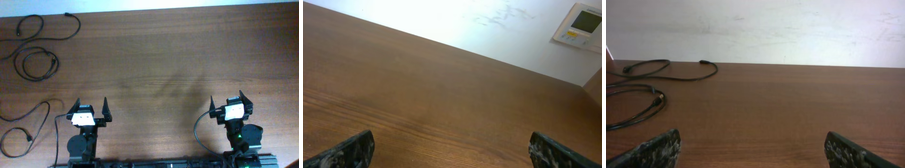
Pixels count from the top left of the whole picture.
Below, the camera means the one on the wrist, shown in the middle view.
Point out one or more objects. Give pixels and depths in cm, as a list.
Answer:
- wall thermostat (584, 24): 55.1 cm

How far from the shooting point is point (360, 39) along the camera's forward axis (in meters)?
0.470

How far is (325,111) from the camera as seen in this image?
0.259 meters

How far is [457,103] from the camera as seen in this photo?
36.6 cm

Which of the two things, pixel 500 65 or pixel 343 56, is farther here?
pixel 500 65

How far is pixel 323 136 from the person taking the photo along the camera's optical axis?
0.227 m

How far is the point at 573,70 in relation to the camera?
0.654 m

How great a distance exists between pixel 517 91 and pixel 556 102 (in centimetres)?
14.1

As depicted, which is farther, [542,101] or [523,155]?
[542,101]

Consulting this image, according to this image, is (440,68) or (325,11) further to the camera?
(325,11)

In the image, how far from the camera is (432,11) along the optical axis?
0.554 metres

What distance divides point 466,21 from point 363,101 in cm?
43.4

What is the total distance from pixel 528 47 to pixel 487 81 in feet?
0.845

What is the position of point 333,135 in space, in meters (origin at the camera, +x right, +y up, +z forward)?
(-0.178, -0.076, 0.232)

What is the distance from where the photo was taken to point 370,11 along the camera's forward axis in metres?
0.569

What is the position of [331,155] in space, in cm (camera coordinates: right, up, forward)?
(-4.8, -2.9, 6.2)

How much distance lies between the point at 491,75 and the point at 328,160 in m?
0.503

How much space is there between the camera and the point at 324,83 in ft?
0.991
